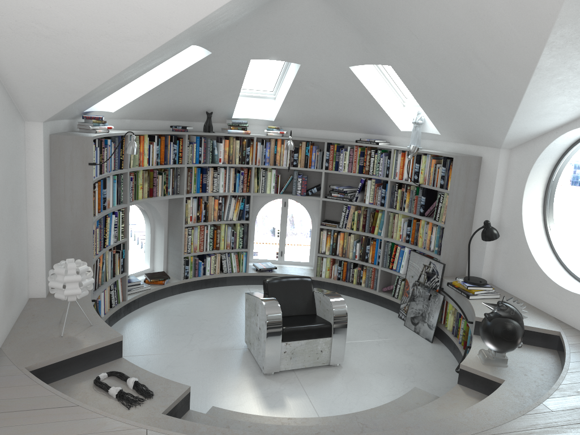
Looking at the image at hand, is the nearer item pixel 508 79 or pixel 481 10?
pixel 481 10

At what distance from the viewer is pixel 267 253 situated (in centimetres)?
3255

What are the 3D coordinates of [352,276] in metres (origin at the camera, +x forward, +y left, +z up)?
(6.75, -0.84, -1.00)

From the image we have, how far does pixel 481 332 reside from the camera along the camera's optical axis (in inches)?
158

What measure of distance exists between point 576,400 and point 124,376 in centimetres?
298

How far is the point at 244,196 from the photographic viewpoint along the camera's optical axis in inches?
267

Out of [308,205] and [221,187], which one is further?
[308,205]

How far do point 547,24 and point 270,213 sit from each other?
2955 cm

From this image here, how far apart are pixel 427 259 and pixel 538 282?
1.25m

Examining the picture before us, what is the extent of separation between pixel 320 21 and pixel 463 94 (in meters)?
1.56

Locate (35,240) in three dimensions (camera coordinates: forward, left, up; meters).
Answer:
(4.16, 2.10, -0.31)

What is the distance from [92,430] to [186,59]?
3.66 metres

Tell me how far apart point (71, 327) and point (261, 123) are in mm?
3874

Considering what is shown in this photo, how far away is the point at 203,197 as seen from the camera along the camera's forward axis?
6620mm

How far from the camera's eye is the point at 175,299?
20.4 ft

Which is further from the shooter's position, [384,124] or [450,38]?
[384,124]

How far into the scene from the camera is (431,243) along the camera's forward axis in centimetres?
584

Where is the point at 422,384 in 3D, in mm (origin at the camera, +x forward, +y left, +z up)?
(4644, -1223, -1687)

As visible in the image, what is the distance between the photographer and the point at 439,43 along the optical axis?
400 cm

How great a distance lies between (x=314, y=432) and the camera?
3.29 meters

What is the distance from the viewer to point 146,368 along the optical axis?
458 centimetres

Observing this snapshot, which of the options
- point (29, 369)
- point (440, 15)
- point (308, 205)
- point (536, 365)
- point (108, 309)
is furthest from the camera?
point (308, 205)

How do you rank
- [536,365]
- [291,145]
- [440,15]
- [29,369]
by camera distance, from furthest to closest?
[291,145] → [536,365] → [440,15] → [29,369]
